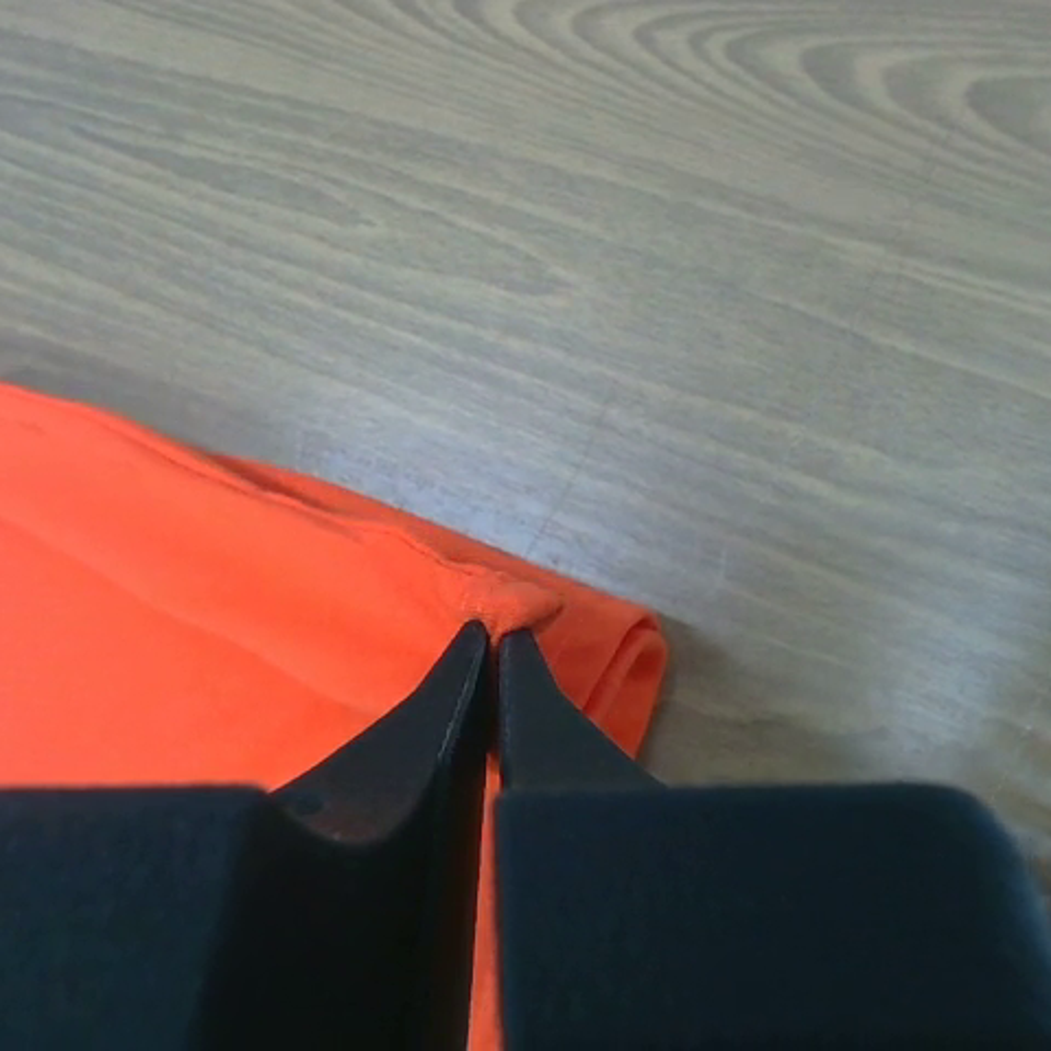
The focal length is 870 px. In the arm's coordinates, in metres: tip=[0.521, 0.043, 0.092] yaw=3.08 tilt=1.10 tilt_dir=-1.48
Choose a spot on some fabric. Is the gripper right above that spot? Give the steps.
Fabric: pixel (71, 596)
Spot straight below the gripper: (575, 660)
Offset right in the image ≈ -0.168 m
Offset up in the image ≈ 0.025 m
Image right, in the arm's axes = (cos(yaw), sin(yaw)) = (cos(3.08), sin(3.08)) = (-0.998, 0.062)
Image up, in the arm's axes = (-sin(yaw), cos(yaw)) = (-0.062, -0.998)
Move = offset right × image right + offset up × image up = -0.168 × (-0.998, 0.062) + 0.025 × (-0.062, -0.998) = (0.166, -0.035) m
Target = tip + move = (0.521, 0.043) + (0.166, -0.035) = (0.687, 0.008) m
Distance to move = √(0.166² + (-0.035)²) = 0.170 m
Lined up (within 0.02 m)? 0.170 ≥ 0.02, so no
